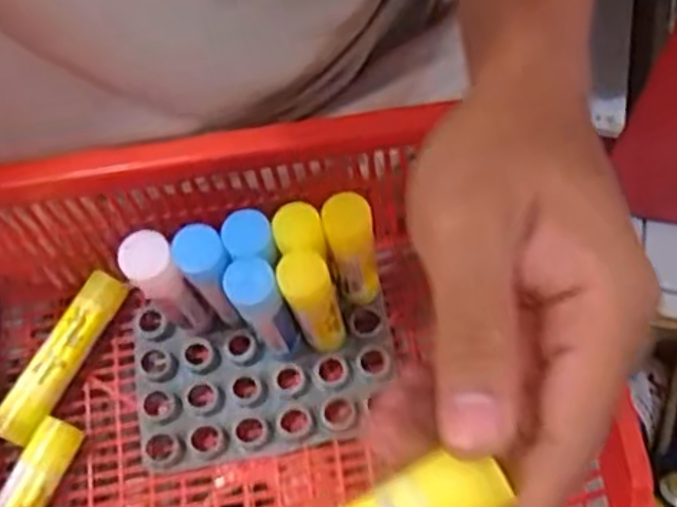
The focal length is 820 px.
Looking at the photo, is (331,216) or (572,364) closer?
(572,364)

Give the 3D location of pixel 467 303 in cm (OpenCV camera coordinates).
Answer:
(3.1, 1.2, 19.5)

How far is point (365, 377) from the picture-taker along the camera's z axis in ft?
1.21

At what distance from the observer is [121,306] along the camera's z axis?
0.39m

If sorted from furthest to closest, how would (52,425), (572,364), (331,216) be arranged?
(52,425), (331,216), (572,364)

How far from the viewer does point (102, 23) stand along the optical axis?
11.32 inches

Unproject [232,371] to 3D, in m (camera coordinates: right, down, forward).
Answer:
(-0.046, 0.052, 0.372)

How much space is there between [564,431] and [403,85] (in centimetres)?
22.3

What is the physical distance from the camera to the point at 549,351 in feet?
0.66

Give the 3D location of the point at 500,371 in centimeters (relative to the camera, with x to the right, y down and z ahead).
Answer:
(3.8, 2.8, 19.0)

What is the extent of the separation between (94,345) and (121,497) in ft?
0.22

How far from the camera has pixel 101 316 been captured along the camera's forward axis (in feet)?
1.24

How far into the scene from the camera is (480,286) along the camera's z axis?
0.644 feet

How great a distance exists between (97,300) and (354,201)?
0.439 feet

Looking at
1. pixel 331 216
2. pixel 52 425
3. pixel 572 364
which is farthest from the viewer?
pixel 52 425

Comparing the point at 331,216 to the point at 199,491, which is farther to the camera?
the point at 199,491

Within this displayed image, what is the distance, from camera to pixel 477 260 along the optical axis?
198 mm

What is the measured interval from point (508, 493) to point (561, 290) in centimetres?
4.9

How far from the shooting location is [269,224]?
1.030ft

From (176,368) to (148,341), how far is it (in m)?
0.02

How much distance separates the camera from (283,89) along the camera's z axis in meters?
0.36

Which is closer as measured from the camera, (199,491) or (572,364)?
(572,364)

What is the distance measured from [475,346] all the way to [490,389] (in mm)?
11
